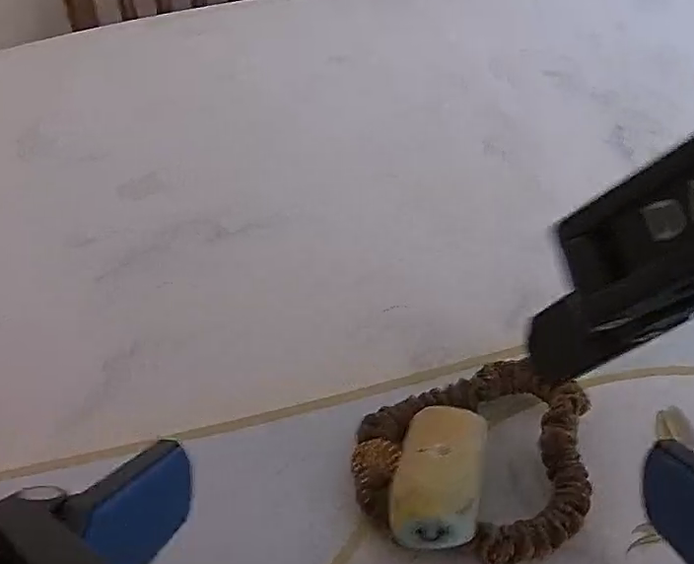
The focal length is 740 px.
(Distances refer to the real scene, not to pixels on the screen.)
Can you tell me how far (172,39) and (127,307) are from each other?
0.208 m

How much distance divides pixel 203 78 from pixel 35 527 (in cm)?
32.3

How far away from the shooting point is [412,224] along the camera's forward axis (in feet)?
0.956

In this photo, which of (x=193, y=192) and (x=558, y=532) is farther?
(x=193, y=192)

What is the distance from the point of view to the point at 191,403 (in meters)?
0.236

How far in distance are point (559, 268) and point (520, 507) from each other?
103 millimetres

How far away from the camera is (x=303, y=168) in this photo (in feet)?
1.046

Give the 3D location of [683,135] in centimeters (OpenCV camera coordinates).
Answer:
(16.3, -7.2, 33.0)

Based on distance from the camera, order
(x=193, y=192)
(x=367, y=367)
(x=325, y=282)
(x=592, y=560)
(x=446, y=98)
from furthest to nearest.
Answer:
(x=446, y=98)
(x=193, y=192)
(x=325, y=282)
(x=367, y=367)
(x=592, y=560)

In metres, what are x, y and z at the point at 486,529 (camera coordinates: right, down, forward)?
(0.037, 0.068, 0.192)

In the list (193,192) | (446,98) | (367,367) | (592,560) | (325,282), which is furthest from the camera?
(446,98)

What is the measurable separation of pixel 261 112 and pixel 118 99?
82 millimetres

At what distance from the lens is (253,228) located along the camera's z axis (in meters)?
0.293

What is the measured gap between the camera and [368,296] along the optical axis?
0.871ft

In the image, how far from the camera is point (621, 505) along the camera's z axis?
20.2 centimetres

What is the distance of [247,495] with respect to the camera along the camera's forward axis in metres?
0.212

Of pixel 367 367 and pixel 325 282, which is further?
pixel 325 282

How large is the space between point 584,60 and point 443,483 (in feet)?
0.936

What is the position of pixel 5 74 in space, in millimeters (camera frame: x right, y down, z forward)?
(-206, -122, 397)

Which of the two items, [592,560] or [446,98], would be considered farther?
[446,98]

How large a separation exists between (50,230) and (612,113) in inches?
10.59

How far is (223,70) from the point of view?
38.1 centimetres

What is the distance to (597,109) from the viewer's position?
346 mm
